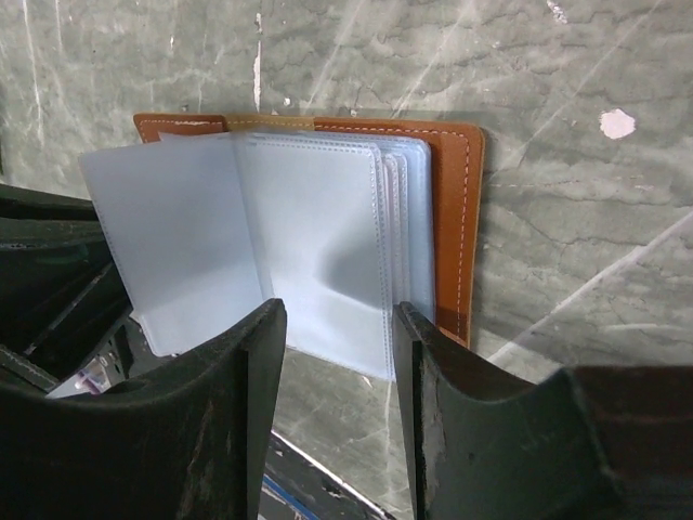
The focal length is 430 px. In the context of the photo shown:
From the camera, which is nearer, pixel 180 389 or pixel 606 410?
pixel 606 410

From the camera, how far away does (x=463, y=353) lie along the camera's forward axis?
0.09m

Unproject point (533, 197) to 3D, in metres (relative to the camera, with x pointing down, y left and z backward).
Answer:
(-0.017, -0.050, -0.119)

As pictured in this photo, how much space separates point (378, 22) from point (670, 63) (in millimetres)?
74

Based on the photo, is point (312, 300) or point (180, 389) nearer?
point (180, 389)

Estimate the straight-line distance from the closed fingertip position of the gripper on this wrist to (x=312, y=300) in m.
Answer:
0.03

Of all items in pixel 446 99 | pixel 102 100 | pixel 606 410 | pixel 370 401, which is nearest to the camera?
pixel 606 410

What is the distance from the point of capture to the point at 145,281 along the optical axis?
0.539 ft

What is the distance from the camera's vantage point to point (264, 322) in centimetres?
12.4

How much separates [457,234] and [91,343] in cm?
14.6

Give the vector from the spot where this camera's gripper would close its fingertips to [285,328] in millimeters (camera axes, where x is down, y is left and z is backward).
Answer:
(11, 24, -14)

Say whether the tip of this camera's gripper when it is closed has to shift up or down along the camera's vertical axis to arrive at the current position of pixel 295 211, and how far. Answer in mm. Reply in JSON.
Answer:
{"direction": "up", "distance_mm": 33}

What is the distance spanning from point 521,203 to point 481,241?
0.059 ft

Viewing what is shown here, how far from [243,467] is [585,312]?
103 mm

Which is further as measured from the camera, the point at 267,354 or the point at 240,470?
the point at 267,354

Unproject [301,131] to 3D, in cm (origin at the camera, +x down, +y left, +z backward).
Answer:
(-4.4, 1.9, -15.1)

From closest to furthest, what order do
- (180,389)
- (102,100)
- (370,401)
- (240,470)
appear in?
(180,389)
(240,470)
(370,401)
(102,100)

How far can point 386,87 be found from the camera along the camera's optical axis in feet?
0.43

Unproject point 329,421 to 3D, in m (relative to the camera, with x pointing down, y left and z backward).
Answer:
(0.089, 0.013, -0.228)

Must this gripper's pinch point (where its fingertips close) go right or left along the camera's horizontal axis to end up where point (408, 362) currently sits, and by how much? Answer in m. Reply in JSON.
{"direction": "right", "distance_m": 0.018}

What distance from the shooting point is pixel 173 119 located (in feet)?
0.62

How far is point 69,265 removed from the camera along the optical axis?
152 millimetres

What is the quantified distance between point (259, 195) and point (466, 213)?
3.12 inches

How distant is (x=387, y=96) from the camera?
0.13 meters

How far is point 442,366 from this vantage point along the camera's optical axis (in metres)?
0.09

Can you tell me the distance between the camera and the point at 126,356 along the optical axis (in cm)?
35.0

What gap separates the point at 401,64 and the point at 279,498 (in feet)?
0.96
